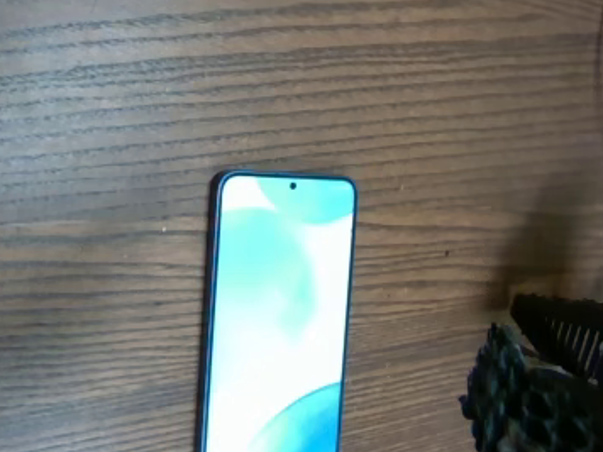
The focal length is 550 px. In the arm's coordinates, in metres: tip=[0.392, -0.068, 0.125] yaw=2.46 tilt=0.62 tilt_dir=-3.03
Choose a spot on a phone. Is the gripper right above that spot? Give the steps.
Phone: pixel (282, 231)
Spot straight below the gripper: (63, 248)
Gap right in the image ~ 0.095 m
Gap up in the image ~ 0.004 m
Image right, in the arm's axes = (cos(yaw), sin(yaw)) = (cos(2.46), sin(2.46)) = (-0.777, 0.630)
Image up, in the arm's axes = (-sin(yaw), cos(yaw)) = (-0.630, -0.777)
Move = gap right * image right + gap up * image up = 0.095 * (-0.777, 0.630) + 0.004 * (-0.630, -0.777) = (-0.076, 0.057) m
Target = tip + move = (0.392, -0.068) + (-0.076, 0.057) = (0.316, -0.011) m
Length of the move = sqrt((-0.076)**2 + 0.057**2) = 0.095 m
Lined up (within 0.02 m)? 0.095 >= 0.02, so no
